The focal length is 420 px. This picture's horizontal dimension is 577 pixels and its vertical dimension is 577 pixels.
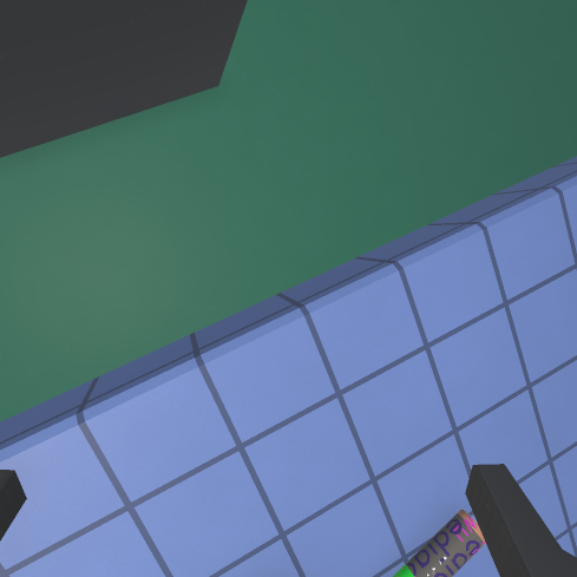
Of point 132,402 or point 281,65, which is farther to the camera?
point 281,65

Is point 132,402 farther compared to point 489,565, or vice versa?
point 489,565

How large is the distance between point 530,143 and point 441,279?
51.56 inches

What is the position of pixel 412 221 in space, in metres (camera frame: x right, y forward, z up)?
(0.330, 1.113, 0.179)

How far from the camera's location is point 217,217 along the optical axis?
976mm

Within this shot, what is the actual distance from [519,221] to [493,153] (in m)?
1.198

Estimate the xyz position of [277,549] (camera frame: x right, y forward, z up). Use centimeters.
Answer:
(-0.3, 11.8, -7.3)

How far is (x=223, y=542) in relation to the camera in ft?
0.371

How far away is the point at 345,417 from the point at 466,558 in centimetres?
5.7

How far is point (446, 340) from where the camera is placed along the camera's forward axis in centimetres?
12.5

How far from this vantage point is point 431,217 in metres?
1.127

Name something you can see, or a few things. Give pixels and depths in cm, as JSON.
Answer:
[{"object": "battery", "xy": [427, 570], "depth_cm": 12.2}]

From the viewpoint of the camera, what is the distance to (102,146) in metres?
0.894

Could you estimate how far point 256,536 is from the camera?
0.379ft

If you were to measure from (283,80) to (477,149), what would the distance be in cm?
56.1

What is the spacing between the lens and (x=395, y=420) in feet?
0.404

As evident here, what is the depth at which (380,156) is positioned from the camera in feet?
3.497
